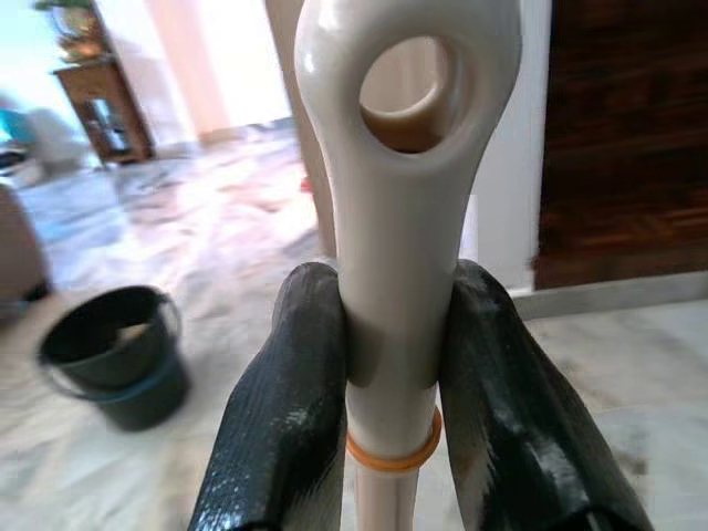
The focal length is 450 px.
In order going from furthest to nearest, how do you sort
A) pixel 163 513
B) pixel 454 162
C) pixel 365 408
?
pixel 163 513, pixel 365 408, pixel 454 162

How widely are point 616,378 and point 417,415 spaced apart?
1.005 metres

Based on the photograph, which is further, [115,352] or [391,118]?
[115,352]

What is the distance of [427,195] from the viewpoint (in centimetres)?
6.3

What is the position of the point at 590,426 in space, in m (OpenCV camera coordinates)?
(0.032, 0.022, 0.061)

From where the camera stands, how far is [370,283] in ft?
0.242

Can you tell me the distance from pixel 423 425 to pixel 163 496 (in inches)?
38.35

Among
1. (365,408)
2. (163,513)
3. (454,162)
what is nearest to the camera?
(454,162)

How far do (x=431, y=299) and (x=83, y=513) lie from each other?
1092 millimetres

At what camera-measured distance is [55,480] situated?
0.957 meters

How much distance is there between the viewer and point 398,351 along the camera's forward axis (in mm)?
81

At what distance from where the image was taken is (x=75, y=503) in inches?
35.57

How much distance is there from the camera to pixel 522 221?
3.216 ft

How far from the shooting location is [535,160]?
2.989 feet

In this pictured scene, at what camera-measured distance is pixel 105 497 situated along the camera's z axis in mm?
904

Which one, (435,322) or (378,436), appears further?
(378,436)

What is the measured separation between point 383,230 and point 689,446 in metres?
1.021

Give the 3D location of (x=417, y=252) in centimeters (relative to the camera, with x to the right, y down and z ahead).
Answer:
(0.9, -0.2, 6.9)

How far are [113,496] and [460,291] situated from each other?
106.9 centimetres

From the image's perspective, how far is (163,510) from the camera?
2.829 ft

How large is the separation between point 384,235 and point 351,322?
21 mm

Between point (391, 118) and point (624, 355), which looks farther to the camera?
point (624, 355)

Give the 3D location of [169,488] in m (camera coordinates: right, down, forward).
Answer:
(-0.372, 0.447, 0.895)
